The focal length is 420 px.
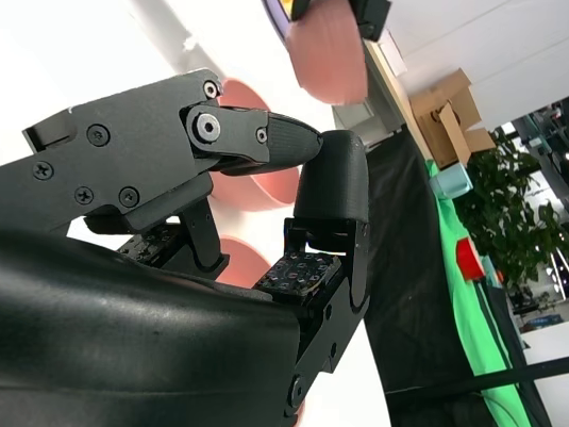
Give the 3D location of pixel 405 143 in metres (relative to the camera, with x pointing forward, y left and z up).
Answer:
(1.127, -0.329, 0.191)

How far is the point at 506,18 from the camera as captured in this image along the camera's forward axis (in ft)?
6.523

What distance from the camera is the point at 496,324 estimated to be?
103.3 cm

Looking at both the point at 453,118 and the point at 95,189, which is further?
the point at 453,118

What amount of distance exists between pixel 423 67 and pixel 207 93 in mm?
2321

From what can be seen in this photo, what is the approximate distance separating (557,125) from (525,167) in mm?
652

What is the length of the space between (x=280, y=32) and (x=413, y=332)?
2.212 ft

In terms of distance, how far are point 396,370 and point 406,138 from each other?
0.600 m

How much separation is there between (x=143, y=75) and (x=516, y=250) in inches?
138.99

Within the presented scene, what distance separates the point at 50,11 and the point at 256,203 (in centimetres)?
20.3

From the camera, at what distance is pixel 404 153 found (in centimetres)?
111.1

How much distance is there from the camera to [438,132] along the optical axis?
2.111 meters

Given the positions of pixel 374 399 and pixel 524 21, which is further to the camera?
pixel 524 21

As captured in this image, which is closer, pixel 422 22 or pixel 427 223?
pixel 427 223

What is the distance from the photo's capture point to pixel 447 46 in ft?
6.837

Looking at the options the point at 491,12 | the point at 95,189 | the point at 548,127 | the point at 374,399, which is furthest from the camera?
the point at 548,127

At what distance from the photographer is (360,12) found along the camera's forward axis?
39.2 cm

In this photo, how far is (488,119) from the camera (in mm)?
2351

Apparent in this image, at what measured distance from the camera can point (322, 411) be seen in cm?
38.5

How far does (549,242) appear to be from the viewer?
3230 millimetres

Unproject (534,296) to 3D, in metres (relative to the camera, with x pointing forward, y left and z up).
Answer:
(3.853, -2.391, -0.795)

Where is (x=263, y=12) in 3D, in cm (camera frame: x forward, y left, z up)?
(73.7, 3.7, 35.1)

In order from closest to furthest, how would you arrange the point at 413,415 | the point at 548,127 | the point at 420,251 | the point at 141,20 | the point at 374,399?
the point at 141,20, the point at 374,399, the point at 413,415, the point at 420,251, the point at 548,127
